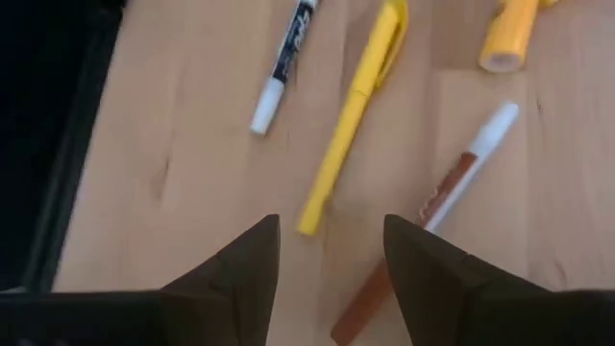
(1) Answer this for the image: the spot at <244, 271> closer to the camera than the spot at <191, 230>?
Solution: yes
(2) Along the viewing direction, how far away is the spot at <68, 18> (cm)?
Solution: roughly 20.6 centimetres
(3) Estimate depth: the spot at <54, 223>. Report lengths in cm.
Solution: roughly 18.2 centimetres
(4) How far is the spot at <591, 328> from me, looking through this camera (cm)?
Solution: roughly 3.8 centimetres
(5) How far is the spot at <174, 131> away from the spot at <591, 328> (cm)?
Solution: roughly 18.6 centimetres
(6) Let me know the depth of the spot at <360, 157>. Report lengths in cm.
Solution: roughly 15.9 centimetres
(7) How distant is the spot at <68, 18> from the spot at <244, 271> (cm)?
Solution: roughly 23.7 centimetres
